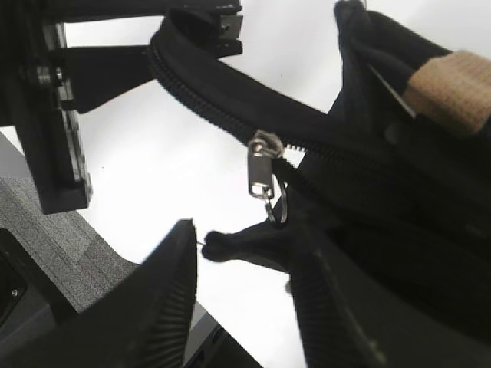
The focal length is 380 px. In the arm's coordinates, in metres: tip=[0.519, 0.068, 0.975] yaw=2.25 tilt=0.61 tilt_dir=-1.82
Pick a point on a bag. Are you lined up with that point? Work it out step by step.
Bag: at (377, 229)
Going straight down, the gripper lands at: (258, 243)
Offset right in the image ≈ 0.040 m
Offset up in the image ≈ 0.005 m
Image right, in the arm's axes = (cos(yaw), sin(yaw)) = (cos(2.25), sin(2.25)) = (-0.628, 0.778)
Image up, in the arm's axes = (-sin(yaw), cos(yaw)) = (-0.778, -0.628)
Move = offset right × image right + offset up × image up = 0.040 × (-0.628, 0.778) + 0.005 × (-0.778, -0.628) = (-0.029, 0.028) m
Target = tip + move = (0.519, 0.068) + (-0.029, 0.028) = (0.490, 0.096) m
Distance to move = √((-0.029)² + 0.028²) = 0.040 m
Lined up (within 0.02 m)? 0.040 ≥ 0.02, so no
